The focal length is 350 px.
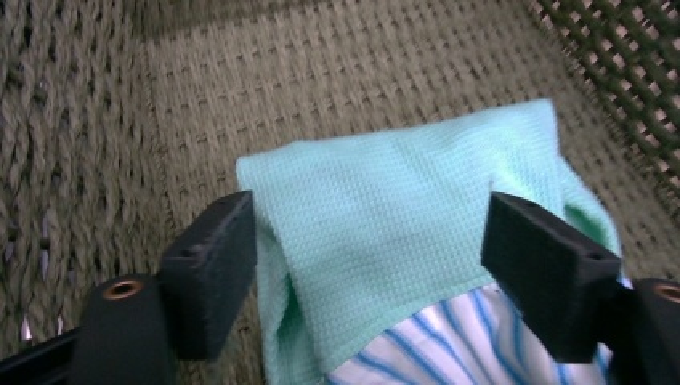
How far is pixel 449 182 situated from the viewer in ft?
0.509

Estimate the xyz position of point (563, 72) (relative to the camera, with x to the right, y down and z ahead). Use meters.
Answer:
(0.139, -0.074, 0.214)

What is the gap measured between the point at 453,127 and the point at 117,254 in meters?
0.155

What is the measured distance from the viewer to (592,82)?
20.5 cm

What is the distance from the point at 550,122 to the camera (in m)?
0.166

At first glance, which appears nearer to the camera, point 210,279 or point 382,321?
point 210,279

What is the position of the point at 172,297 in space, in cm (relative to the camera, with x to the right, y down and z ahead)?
(-3.2, 2.0, 6.6)

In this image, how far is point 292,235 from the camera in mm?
141

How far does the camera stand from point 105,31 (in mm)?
181

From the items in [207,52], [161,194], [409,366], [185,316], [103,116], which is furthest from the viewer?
[207,52]

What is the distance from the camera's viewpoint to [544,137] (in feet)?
0.536

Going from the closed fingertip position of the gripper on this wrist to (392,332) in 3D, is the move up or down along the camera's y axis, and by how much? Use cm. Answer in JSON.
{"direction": "down", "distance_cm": 4.8}

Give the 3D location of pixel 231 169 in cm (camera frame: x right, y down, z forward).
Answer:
(-5.9, -1.3, 19.0)

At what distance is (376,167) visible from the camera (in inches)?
6.27

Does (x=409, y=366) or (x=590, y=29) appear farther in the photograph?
(x=590, y=29)

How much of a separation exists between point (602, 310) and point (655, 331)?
1.3 centimetres

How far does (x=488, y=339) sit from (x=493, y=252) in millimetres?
61

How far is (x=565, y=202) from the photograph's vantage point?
16.7 cm

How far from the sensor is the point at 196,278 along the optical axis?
2.57 inches

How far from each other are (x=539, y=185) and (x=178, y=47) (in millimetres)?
221

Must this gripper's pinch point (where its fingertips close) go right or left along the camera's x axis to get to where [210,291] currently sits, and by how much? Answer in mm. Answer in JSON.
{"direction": "left", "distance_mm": 35}

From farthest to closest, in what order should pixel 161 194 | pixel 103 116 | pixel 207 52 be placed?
pixel 207 52 > pixel 161 194 > pixel 103 116

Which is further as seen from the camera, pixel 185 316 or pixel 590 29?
pixel 590 29

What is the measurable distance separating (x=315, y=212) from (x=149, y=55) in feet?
0.521

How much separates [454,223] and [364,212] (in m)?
0.038

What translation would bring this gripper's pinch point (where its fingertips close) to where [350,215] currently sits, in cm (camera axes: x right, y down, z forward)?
(-0.5, 0.3, 3.8)

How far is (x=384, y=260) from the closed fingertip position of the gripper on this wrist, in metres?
0.039
